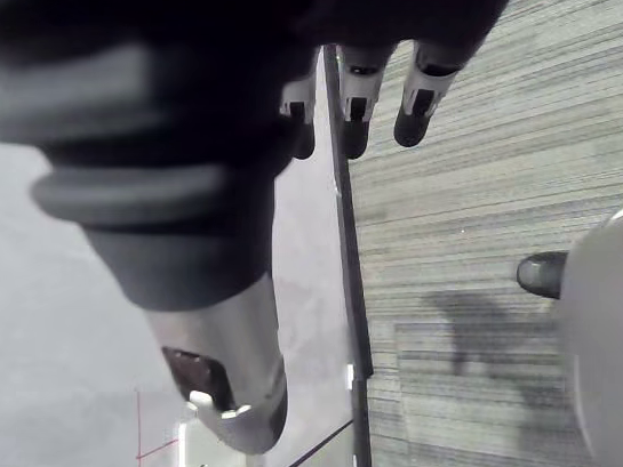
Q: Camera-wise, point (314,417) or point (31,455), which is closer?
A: point (31,455)
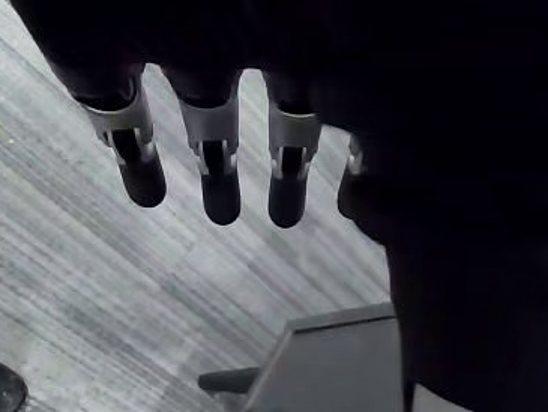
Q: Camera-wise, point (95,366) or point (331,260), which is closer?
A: point (95,366)
